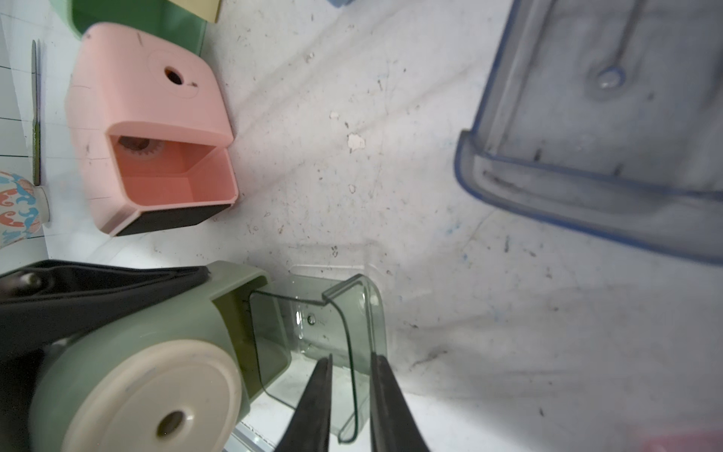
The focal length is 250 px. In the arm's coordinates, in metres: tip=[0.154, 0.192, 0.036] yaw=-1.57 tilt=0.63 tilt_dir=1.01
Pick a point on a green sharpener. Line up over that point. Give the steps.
Green sharpener: at (149, 352)
Going straight down, the gripper lands at: (378, 340)
Error right in the image ≈ -0.050 m
Error up in the image ≈ 0.013 m, after correcting for the viewing angle (in raw pixels, the point is below the landing spot)
Image right, in the arm's axes = (cos(yaw), sin(yaw)) = (cos(-1.57), sin(-1.57)) = (0.001, -1.000)
Image up, in the arm's axes = (-sin(yaw), cos(yaw)) = (1.000, 0.001)
Move = error right × image right + error up × image up = -0.050 × (0.001, -1.000) + 0.013 × (1.000, 0.001) = (0.013, 0.050) m
Target = tip + move = (0.154, 0.192) + (0.013, 0.050) = (0.167, 0.242) m
Distance to move = √(0.013² + 0.050²) = 0.052 m
Lined up before the move (within 0.02 m)? 0.052 ≥ 0.02, so no
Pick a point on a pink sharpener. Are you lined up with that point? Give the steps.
Pink sharpener: at (149, 110)
Going straight down, the gripper lands at: (378, 340)
Error right in the image ≈ -0.090 m
Error up in the image ≈ 0.093 m
Image right, in the arm's axes = (cos(yaw), sin(yaw)) = (cos(-1.57), sin(-1.57)) = (0.001, -1.000)
Image up, in the arm's axes = (-sin(yaw), cos(yaw)) = (1.000, 0.001)
Move = error right × image right + error up × image up = -0.090 × (0.001, -1.000) + 0.093 × (1.000, 0.001) = (0.093, 0.090) m
Target = tip + move = (0.154, 0.192) + (0.093, 0.090) = (0.247, 0.282) m
Distance to move = √(0.093² + 0.090²) = 0.129 m
Lined up (within 0.02 m)? 0.129 ≥ 0.02, so no
